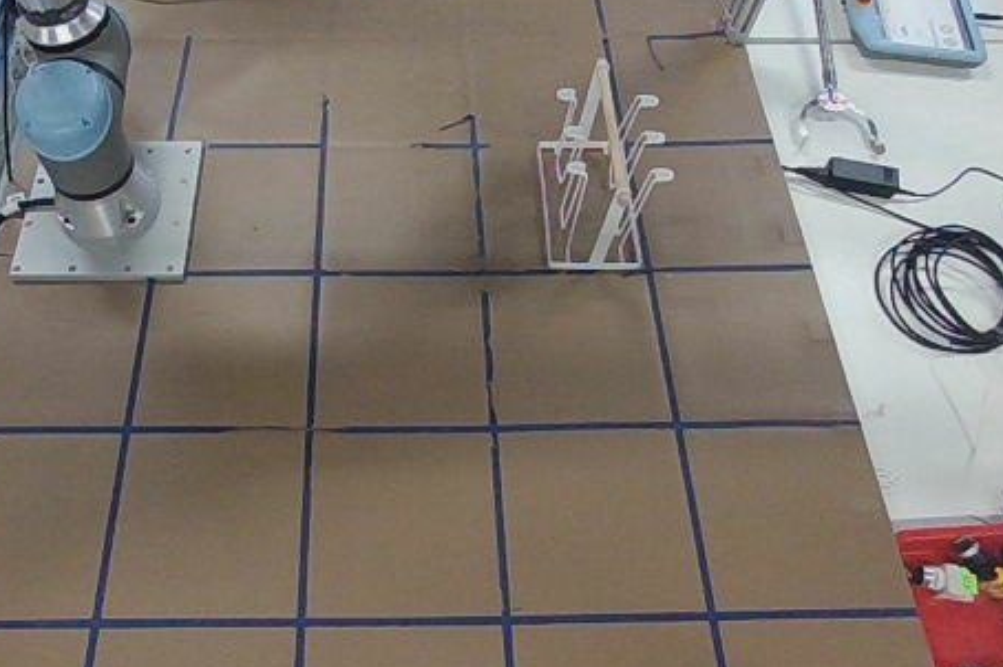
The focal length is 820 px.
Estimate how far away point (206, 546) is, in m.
0.988
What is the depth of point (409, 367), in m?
1.109
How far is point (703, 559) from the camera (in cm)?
97.5
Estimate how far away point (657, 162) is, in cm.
127.2
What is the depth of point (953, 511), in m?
1.075
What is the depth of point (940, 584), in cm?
100.2
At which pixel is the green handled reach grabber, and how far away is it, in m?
(829, 98), 1.418 m
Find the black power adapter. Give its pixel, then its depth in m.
(873, 177), 1.330 m
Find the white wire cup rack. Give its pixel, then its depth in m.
(593, 202), 1.228 m
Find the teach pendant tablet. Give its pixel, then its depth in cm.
(898, 5), 151.4 cm
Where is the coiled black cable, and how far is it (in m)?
(937, 288), 1.211 m
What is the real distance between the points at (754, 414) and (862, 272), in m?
0.373
